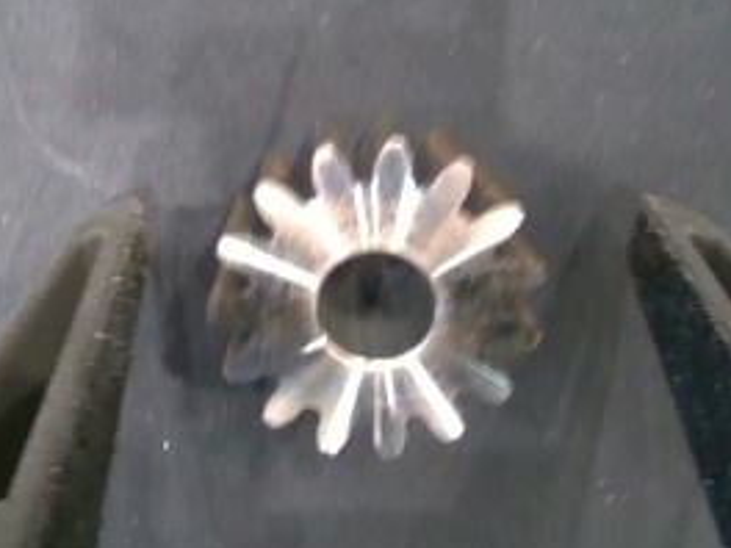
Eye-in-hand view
Point (383, 267) lies at a distance from the smaller gear near (369, 294) of about 0.004 m.
Of point (106, 419) and point (341, 17), the more distant from the viewpoint is point (341, 17).
The scene depth at point (322, 233) is 0.110 m.
